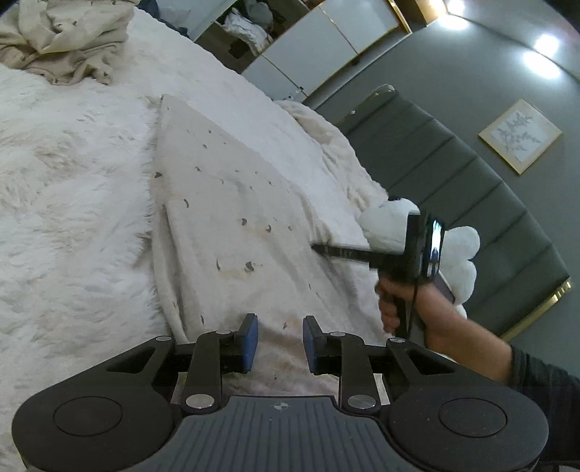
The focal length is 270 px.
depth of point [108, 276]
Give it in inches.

~4.9 in

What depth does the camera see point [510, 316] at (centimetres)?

~84.5 cm

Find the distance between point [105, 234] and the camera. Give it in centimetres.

~13.5 cm

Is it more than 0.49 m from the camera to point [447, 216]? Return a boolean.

True

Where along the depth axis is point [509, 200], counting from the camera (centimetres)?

~92.9 cm

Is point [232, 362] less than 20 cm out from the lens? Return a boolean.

True

